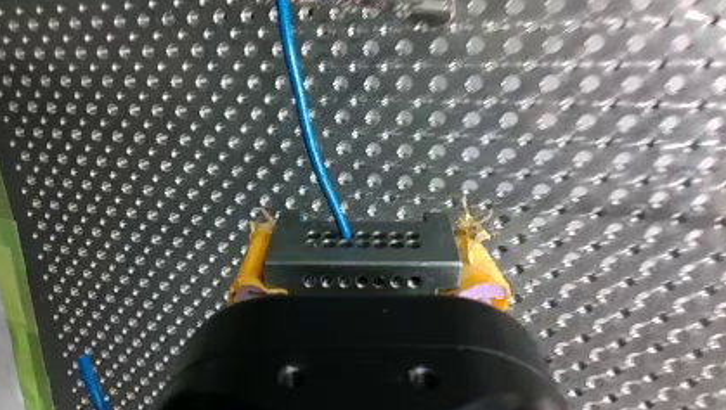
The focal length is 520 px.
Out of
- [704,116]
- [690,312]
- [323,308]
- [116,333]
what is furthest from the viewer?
[116,333]

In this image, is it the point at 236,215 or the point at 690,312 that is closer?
the point at 690,312

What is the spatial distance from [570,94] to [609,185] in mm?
55

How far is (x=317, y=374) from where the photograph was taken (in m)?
0.073

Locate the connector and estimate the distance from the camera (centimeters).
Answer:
(359,253), 12.5 centimeters

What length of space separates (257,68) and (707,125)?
0.836 feet

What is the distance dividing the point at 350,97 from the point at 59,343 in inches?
15.01

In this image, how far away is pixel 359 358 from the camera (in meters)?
0.076

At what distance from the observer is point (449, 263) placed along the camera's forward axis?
121 mm

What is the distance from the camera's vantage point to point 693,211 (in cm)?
27.6

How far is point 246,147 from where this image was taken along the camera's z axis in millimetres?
354

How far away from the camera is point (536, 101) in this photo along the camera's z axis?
0.285 metres

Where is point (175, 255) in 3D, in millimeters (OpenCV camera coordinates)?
(-146, 39, 405)

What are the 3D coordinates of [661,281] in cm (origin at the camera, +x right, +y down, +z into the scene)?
(16.7, 4.3, 29.2)

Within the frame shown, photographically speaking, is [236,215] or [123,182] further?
[123,182]

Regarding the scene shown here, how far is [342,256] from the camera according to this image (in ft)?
0.405

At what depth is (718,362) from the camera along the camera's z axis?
0.967ft

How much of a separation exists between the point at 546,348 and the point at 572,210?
0.092 m
